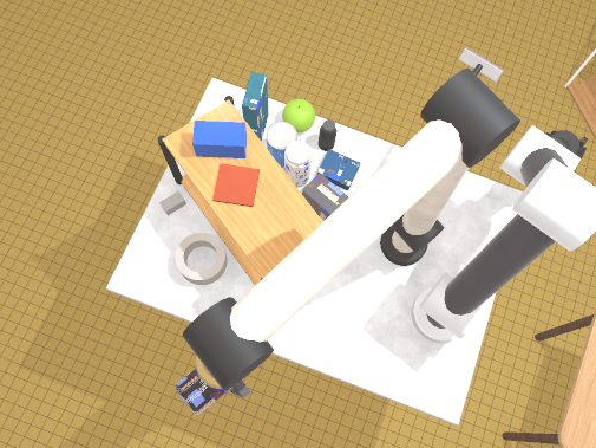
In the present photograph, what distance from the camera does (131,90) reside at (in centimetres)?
237.6

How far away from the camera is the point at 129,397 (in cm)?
198.5

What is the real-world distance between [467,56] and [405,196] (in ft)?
1.86

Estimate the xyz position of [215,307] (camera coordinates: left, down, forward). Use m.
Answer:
(0.109, 0.111, 0.763)

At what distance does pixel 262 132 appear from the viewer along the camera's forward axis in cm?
147.6

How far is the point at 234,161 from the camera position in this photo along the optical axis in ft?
4.02

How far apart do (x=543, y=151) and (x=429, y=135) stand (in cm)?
42.0

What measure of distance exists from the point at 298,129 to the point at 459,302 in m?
0.60

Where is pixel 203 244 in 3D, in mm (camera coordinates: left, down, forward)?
(223, 48, 1375)

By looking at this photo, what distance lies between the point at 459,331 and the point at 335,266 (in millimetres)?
566

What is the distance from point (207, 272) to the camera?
1.32 m

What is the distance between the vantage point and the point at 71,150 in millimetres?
2282

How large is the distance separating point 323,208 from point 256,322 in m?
0.64

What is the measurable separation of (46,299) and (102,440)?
1.757ft

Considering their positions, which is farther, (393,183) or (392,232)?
(392,232)

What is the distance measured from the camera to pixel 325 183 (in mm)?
1374

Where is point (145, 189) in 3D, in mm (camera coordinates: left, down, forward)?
(581, -130, 2237)

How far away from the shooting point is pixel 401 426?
1.97m

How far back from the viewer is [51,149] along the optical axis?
2.28 m
